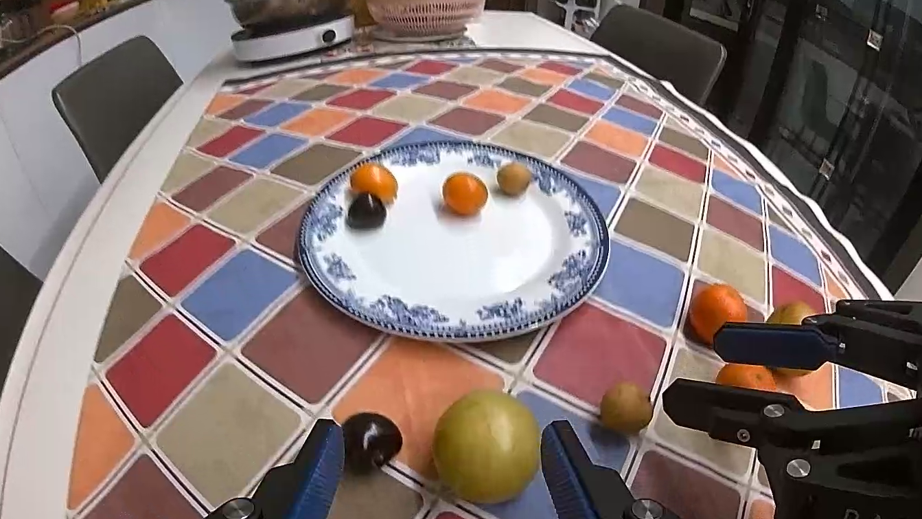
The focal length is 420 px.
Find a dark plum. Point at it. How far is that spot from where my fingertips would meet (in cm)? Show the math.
Where the fingertips would meet: pixel (441, 432), depth ≈ 13.1 cm
Dark plum: pixel (369, 442), depth ≈ 17.9 cm
Ahead = object depth - fingertip depth = 17.9 - 13.1 = 4.8 cm
Right of the fingertips ≈ -3.2 cm
Down from the fingertips ≈ 1.8 cm
Distance = √(ahead² + right² + down²) = √(4.8² + (-3.2)² + 1.8²) = 6.0 cm
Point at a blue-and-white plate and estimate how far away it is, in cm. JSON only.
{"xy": [454, 266], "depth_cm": 27.5}
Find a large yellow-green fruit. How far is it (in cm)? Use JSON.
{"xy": [486, 447], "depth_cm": 16.1}
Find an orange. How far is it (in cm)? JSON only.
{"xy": [717, 311], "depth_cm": 22.1}
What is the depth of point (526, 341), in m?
0.24
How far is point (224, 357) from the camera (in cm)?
23.2
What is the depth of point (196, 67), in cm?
143.7
